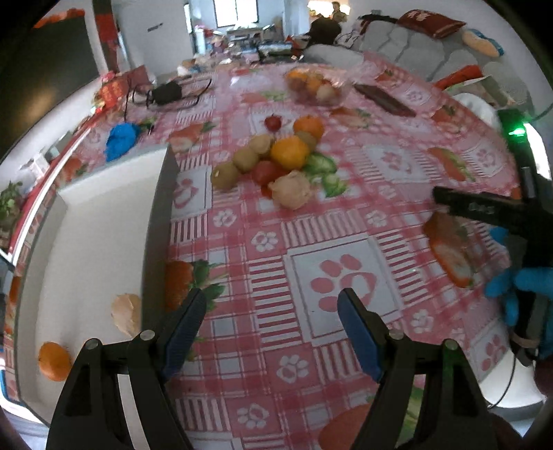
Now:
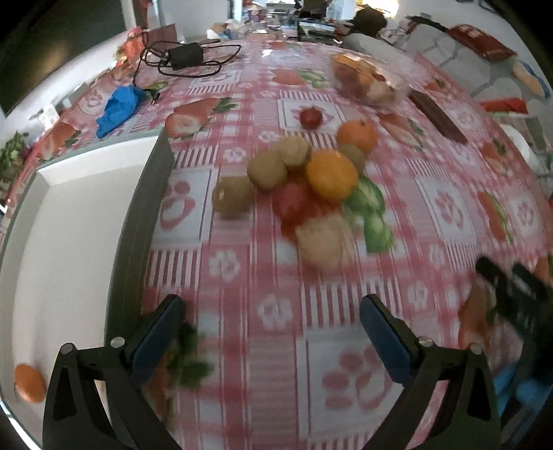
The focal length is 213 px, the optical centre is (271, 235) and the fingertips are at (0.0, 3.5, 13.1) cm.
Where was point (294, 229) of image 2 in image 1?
[267, 185]
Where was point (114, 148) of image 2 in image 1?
[130, 163]
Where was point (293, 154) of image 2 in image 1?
[261, 146]
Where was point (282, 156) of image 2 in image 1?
[254, 148]
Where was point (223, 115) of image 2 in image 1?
[208, 133]
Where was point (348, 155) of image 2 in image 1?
[300, 138]
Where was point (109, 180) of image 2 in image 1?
[128, 189]
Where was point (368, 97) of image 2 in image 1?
[318, 98]
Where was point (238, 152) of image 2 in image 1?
[224, 154]
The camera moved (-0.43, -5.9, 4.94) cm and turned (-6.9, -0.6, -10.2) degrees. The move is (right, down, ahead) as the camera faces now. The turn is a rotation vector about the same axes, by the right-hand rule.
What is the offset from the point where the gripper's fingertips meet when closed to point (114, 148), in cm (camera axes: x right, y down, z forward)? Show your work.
Same point in image 1: (130, 163)
Lens distortion: too large to triangulate
Estimated depth ≈ 13.9 cm
Right of the camera ≈ -13.9 cm
Down from the camera ≈ -7.8 cm
From the fingertips = (right, down, depth) − fingertips = (-13.9, -7.8, 13.9) − (0.0, 3.5, 13.1) = (-13.9, -11.3, 0.8) cm
Between the fingers? no
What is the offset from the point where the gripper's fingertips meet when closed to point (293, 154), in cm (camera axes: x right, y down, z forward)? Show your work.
Same point in image 1: (261, 146)
Lens distortion: too large to triangulate
Estimated depth ≈ 14.2 cm
Right of the camera ≈ 1.6 cm
Down from the camera ≈ -5.7 cm
From the fingertips = (right, down, depth) − fingertips = (1.6, -5.7, 14.2) − (0.0, 3.5, 13.1) = (1.6, -9.2, 1.1) cm
Between the fingers? no
